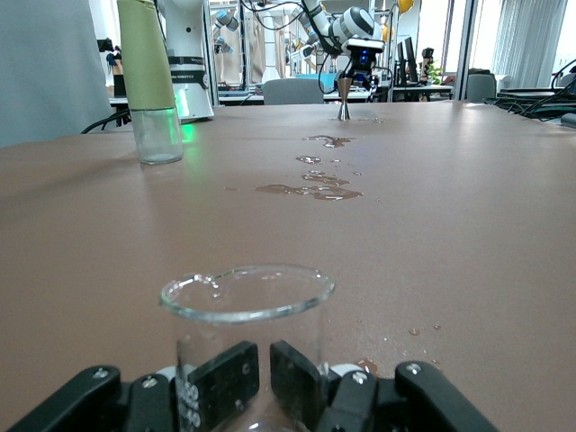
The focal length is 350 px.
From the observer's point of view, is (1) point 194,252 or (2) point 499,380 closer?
(2) point 499,380

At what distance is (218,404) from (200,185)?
37.5 centimetres

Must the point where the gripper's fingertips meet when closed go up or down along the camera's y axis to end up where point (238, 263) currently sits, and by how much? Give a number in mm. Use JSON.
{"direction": "up", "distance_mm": 26}

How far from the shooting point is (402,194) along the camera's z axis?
389mm

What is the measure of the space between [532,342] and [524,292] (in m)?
0.048

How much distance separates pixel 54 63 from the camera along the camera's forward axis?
1532 mm

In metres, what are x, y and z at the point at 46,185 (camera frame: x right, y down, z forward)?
(-0.325, -0.042, 0.461)

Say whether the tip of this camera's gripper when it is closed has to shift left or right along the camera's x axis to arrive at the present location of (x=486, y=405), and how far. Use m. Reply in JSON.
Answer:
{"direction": "right", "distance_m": 0.092}

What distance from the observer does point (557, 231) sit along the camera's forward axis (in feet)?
0.954

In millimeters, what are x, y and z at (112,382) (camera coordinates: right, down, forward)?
(-51, 47, 98)

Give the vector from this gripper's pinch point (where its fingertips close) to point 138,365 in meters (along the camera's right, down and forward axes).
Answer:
(-0.062, 0.012, 0.002)

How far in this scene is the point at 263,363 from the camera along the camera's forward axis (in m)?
0.098

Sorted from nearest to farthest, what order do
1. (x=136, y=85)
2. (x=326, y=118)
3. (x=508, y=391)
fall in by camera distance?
(x=508, y=391) < (x=136, y=85) < (x=326, y=118)

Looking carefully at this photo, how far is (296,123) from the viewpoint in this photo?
0.983m

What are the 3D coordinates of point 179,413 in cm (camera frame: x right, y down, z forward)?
(-2.9, 5.1, 8.9)

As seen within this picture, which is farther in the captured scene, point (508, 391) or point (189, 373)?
point (508, 391)

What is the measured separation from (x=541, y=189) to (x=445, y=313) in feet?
0.965

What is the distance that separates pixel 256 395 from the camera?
97mm

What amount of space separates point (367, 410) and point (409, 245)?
194 millimetres

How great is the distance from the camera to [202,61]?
1.070m

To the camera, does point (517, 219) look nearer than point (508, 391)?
No

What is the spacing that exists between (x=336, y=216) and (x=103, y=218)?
23.2 cm

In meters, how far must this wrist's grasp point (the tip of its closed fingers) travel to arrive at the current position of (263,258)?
0.102

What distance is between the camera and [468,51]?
148.7cm

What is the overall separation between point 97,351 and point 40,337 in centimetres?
3.9

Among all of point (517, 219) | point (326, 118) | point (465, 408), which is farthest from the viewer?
point (326, 118)

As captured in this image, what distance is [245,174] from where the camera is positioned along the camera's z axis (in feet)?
1.611
